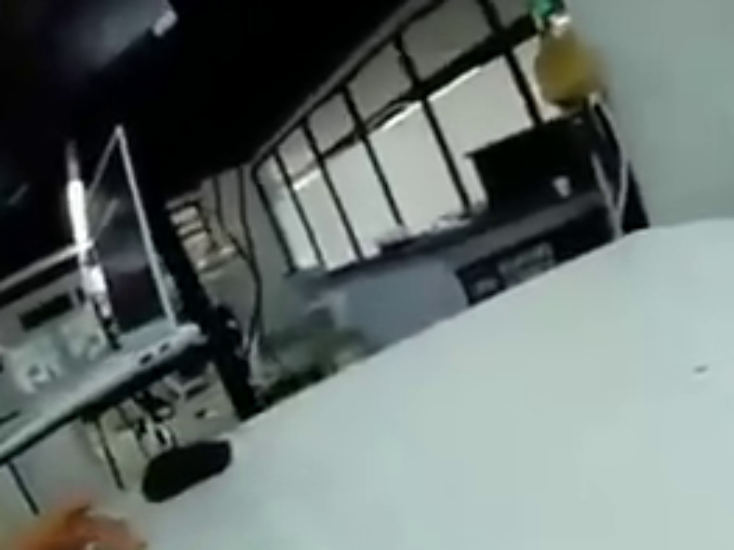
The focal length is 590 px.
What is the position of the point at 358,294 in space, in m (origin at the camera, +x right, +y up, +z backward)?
(-0.038, -0.091, -2.741)

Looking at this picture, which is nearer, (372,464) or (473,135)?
(372,464)

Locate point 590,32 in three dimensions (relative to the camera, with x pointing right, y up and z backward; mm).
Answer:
(983, 1155, -2376)

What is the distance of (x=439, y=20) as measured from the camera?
3997mm

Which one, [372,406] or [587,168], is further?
[587,168]

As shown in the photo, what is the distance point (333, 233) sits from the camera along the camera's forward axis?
18.569ft

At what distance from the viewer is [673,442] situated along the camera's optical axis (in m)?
0.282

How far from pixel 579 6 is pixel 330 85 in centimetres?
303.4

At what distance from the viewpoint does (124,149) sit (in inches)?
23.87

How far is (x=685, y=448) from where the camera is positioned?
0.273m

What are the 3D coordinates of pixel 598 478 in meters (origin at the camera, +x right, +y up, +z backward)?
(0.124, -0.101, -0.278)

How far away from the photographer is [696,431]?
0.927ft

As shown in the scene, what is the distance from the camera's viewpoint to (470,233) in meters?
2.304

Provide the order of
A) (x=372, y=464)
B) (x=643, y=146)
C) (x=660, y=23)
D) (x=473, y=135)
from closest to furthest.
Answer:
(x=372, y=464) → (x=660, y=23) → (x=643, y=146) → (x=473, y=135)

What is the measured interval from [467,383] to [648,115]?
7.218ft

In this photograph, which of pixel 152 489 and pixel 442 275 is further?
pixel 442 275

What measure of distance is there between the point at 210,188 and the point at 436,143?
7.365ft

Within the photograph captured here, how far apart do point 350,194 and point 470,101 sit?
1725mm

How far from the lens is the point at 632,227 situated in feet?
8.054

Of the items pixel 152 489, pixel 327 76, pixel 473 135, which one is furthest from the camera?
pixel 327 76

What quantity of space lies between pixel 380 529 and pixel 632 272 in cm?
55.7

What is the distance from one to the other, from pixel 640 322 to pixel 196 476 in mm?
446

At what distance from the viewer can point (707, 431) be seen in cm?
27.7
